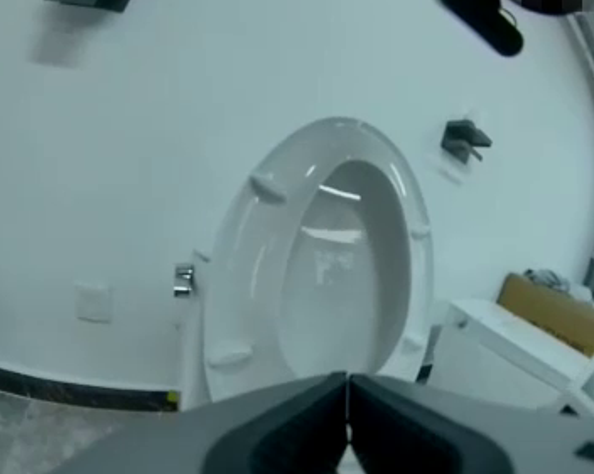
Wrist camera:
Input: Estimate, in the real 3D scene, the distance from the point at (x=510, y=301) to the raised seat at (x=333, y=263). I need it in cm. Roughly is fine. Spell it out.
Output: one hundred thirty-two centimetres
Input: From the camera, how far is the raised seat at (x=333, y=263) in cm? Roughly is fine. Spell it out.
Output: thirty-seven centimetres
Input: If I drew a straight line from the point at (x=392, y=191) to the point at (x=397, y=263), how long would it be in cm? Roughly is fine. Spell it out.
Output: eleven centimetres
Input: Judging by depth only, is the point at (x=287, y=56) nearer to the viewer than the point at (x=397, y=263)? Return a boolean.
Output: false
